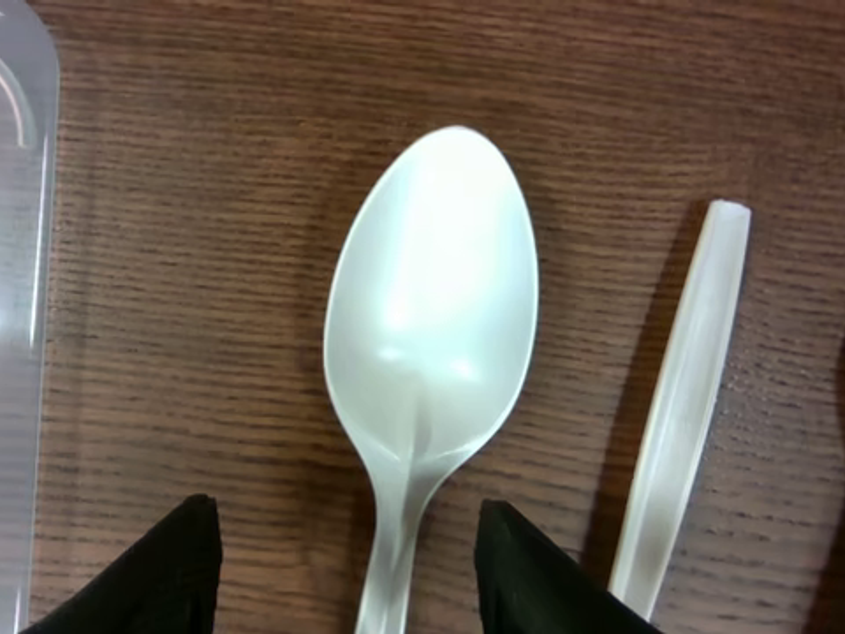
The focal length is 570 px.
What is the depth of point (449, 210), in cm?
10.2
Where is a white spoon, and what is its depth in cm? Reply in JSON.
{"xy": [432, 300], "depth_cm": 10.3}
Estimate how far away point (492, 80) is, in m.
0.114
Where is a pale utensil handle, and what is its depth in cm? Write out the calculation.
Location: (678, 405)
Edge pixels: (651, 400), (711, 415)
Size in pixels = √((711 - 651)² + (415 - 400)²) = 62 px
Physical size ≈ 1.1 cm
Distance from the camera = focal length × physical size / size in pixels = 570 × 1.1 / 62 = 10.1 cm
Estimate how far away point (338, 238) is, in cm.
11.4
